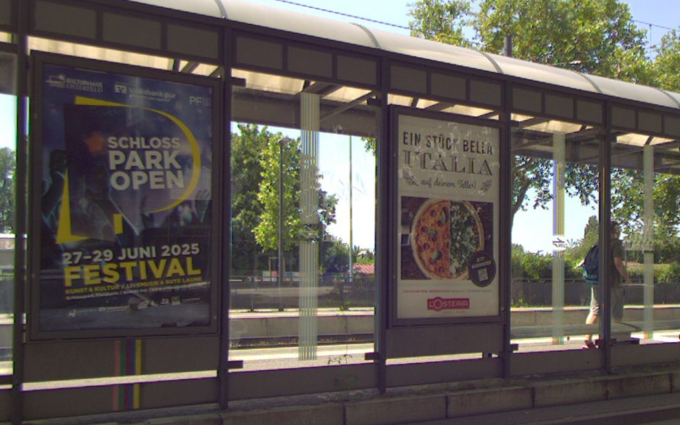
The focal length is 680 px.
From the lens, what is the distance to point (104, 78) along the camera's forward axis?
4.87 meters

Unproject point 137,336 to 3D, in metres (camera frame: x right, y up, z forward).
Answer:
(-1.43, -0.85, 4.81)

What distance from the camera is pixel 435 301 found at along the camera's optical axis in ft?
19.9

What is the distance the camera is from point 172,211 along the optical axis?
5.01 meters

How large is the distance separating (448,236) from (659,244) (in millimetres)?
69703

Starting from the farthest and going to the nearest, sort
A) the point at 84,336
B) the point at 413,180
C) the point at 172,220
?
the point at 413,180, the point at 172,220, the point at 84,336

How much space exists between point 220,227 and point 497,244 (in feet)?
8.97

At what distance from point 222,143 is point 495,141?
2.70m

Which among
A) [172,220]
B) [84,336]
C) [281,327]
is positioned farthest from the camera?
[281,327]

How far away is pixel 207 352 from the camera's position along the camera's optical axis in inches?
200

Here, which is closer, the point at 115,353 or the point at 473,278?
the point at 115,353

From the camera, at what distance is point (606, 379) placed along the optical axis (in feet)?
21.9

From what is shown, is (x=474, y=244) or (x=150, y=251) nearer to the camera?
(x=150, y=251)

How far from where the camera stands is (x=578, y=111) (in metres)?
6.98

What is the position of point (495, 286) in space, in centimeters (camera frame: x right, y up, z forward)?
(149, -68, 634)

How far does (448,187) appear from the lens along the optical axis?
6.22 meters

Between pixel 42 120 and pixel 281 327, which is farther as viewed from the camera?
pixel 281 327

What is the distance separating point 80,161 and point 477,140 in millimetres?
3513

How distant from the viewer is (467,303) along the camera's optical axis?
619 centimetres

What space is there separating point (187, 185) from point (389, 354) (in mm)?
2191

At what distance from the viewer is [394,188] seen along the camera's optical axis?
234 inches

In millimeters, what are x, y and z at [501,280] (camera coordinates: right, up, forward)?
(1534, -619, 6328)

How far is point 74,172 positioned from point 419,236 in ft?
9.35
